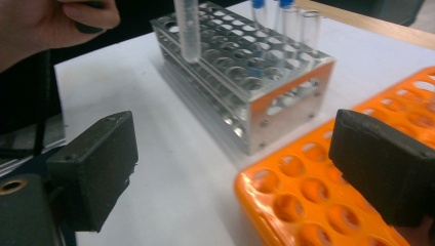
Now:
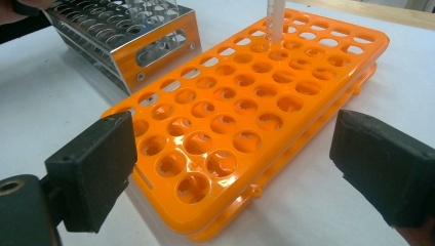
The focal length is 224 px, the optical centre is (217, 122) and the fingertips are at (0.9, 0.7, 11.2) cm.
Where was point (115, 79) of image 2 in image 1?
[234, 124]
